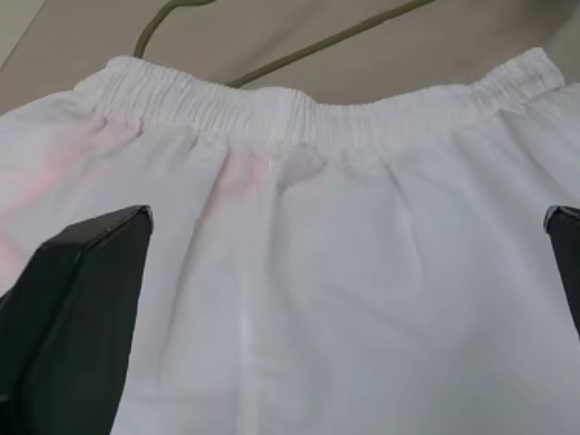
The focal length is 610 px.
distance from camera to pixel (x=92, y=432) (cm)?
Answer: Around 7.7 centimeters.
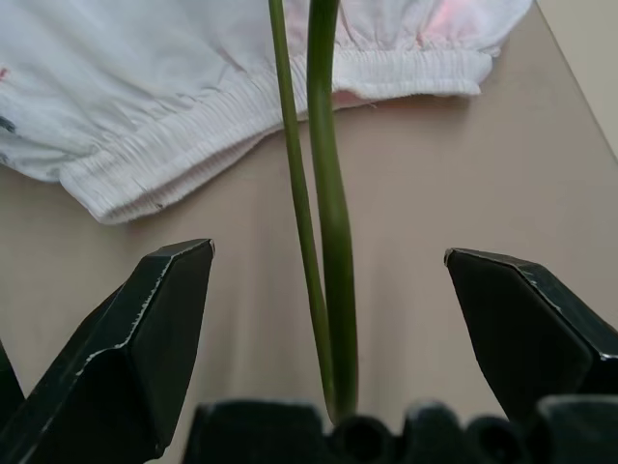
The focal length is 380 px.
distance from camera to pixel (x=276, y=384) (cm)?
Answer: Around 17.0 centimeters.
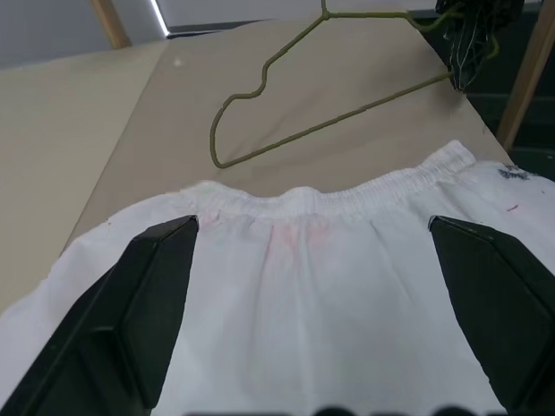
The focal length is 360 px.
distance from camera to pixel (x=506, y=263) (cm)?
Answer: Around 7.1 centimeters.
